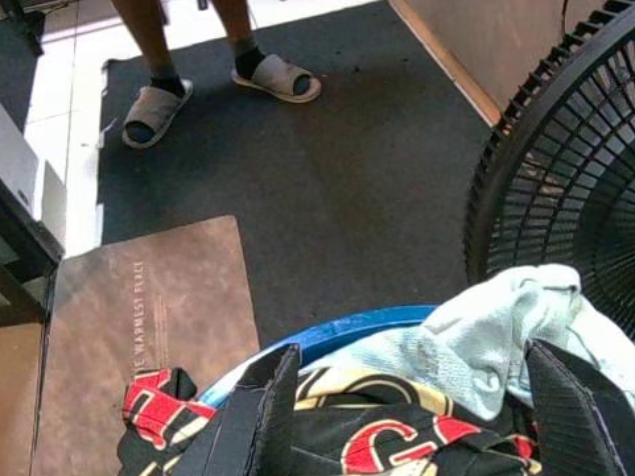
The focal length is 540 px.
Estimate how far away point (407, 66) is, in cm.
133.2
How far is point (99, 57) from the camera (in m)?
1.506
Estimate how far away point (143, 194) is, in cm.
114.1
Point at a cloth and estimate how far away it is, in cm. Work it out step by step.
Position in the image: (465, 351)
Edges: (499, 411), (535, 266)
Size in the image = √((535 - 499)² + (411 - 266)²) = 149 px
Physical size ≈ 8.0 cm
Depth = focal length · physical size / size in the image = 540 · 8.0 / 149 = 29.0 cm
